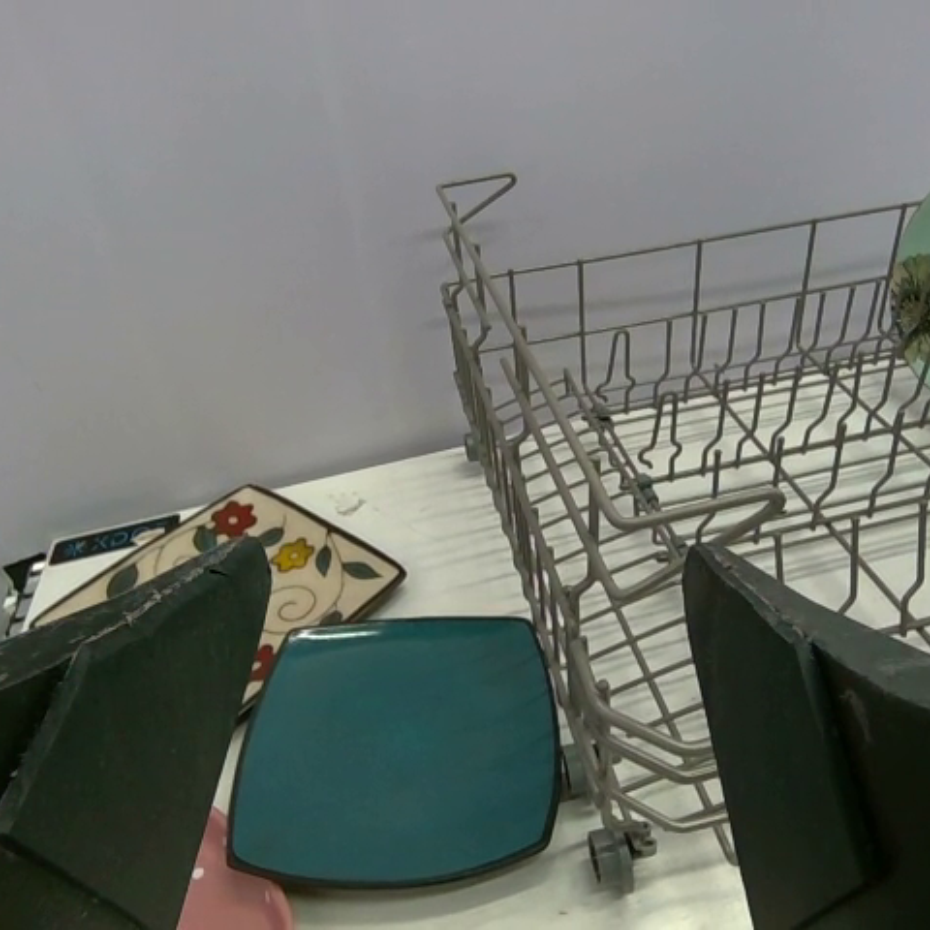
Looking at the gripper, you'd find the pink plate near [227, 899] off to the left in this shot.
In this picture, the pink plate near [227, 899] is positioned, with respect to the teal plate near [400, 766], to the left.
